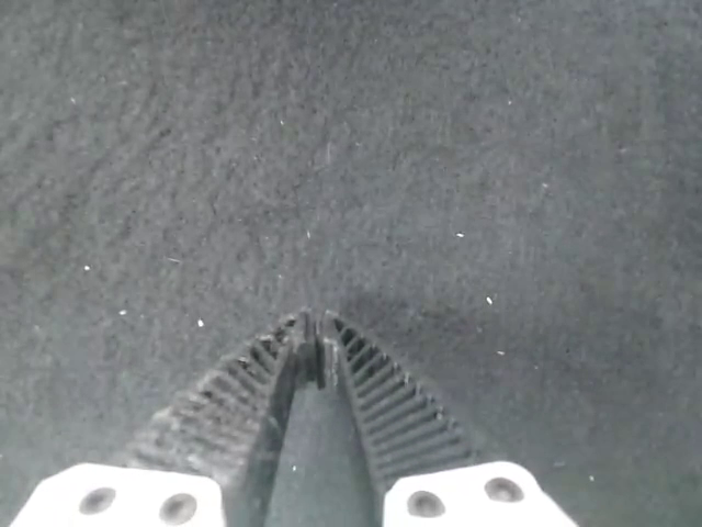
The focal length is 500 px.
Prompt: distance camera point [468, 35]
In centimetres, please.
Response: 14.4

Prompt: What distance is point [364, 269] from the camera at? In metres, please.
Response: 0.135

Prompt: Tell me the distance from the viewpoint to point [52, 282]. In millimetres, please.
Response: 137

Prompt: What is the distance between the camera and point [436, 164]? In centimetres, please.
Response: 14.1

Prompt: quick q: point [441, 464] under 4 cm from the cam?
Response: Nope.

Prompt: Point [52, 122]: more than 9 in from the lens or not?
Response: Nope.

